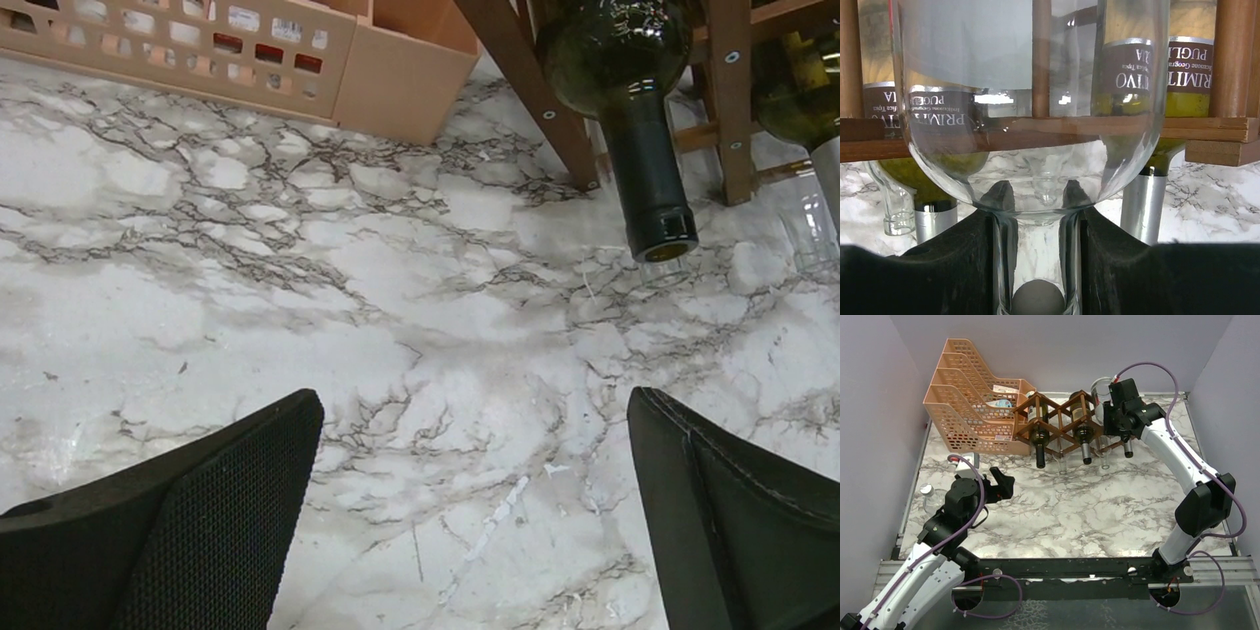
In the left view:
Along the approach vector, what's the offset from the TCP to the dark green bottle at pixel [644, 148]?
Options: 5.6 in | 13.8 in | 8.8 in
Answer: 5.6 in
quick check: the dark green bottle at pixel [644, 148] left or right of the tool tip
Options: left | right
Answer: right
